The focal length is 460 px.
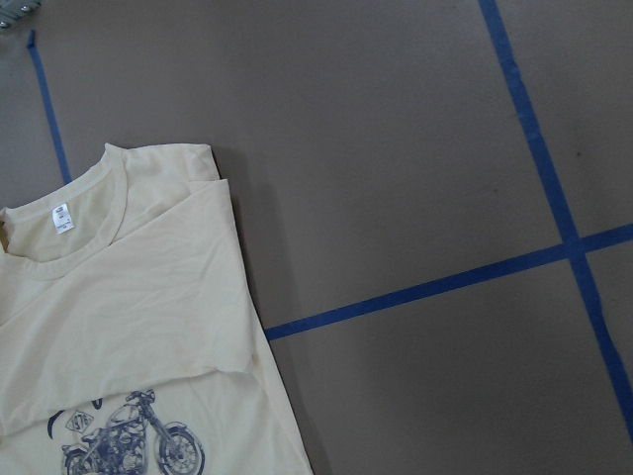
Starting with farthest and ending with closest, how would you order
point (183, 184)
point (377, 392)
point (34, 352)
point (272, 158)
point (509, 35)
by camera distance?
point (34, 352) → point (183, 184) → point (272, 158) → point (377, 392) → point (509, 35)

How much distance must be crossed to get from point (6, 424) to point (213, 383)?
0.249m

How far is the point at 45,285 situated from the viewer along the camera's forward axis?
18.04 inches

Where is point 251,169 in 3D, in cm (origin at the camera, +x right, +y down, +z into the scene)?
(-5.4, -5.5, 37.7)

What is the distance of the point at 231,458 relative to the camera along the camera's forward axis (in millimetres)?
381

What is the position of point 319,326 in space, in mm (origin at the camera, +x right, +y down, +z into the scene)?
(2, 71, 358)

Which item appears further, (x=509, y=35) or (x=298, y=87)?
(x=298, y=87)

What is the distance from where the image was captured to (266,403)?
37.0 centimetres

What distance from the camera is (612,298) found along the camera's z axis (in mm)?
290

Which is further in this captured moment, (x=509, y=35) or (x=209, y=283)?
(x=209, y=283)

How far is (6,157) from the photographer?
0.475m

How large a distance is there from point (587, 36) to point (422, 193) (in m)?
0.143

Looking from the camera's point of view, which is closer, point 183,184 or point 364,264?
point 364,264

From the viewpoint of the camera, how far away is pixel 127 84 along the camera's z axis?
42.0 centimetres

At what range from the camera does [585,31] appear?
0.292 meters

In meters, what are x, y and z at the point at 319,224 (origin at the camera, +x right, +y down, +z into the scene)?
(0.002, -0.009, 0.357)

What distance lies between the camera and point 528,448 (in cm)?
30.8

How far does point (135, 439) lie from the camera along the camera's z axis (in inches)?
16.48

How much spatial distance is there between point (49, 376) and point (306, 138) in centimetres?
34.4

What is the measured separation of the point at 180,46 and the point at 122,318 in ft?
0.819

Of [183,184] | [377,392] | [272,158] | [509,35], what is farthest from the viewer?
[183,184]

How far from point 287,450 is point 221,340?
0.101 metres

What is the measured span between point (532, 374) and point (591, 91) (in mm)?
189
